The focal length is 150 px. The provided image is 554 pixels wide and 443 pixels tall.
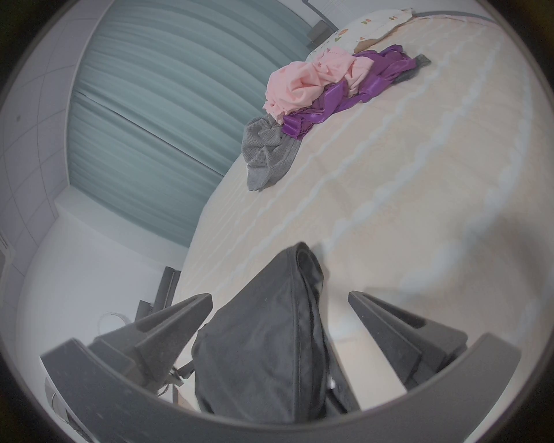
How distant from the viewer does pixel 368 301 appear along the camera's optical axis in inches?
2.89

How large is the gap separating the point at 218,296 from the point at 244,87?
4.947 ft

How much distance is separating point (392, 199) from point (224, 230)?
43.4 cm

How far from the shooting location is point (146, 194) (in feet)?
5.258

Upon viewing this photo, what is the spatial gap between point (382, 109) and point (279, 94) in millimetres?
202

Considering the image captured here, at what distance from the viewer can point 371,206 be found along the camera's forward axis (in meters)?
0.123

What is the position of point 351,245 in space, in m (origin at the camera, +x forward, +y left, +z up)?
(0.123, -0.066, -0.021)

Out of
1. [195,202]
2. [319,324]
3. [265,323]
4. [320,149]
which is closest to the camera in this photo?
[319,324]

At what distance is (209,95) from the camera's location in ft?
3.298

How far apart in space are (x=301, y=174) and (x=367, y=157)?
0.113 metres

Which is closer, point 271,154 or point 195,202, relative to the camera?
point 271,154

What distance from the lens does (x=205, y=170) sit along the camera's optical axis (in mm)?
1514

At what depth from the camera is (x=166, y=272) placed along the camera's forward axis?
6.566 feet

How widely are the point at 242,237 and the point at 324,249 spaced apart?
21.0 centimetres

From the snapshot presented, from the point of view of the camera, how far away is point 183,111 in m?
1.055

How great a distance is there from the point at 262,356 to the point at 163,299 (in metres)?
2.515

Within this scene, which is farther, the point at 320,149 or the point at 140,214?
the point at 140,214

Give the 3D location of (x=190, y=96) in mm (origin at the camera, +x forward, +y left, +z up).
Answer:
(972, 774, 1123)

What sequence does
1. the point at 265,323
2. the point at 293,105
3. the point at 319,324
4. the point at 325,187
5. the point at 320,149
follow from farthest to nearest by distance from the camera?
the point at 293,105, the point at 320,149, the point at 325,187, the point at 265,323, the point at 319,324

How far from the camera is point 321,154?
22.2cm

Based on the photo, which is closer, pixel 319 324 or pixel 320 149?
pixel 319 324

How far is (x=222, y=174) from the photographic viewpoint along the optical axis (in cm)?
157.6

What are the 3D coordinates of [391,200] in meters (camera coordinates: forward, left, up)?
(0.109, -0.099, 0.019)
